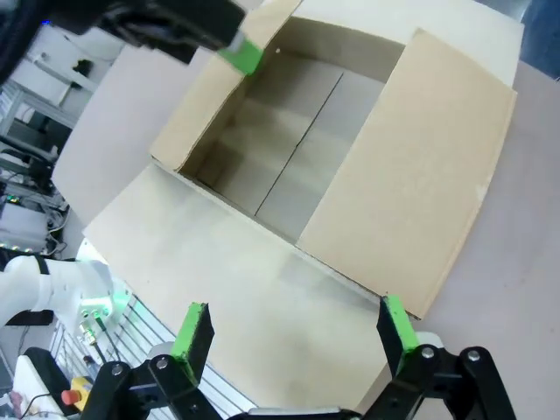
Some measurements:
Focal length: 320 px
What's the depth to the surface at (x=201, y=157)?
The surface at (x=201, y=157) sits about 45.3 centimeters away.

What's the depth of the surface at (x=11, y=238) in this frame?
157.5 centimeters, roughly.

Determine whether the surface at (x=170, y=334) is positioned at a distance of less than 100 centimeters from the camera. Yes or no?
yes

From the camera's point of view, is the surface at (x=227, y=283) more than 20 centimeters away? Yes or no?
yes

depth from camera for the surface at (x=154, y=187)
It's about 35.0 centimeters away.

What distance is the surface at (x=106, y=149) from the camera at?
Maybe 55.5 centimeters.

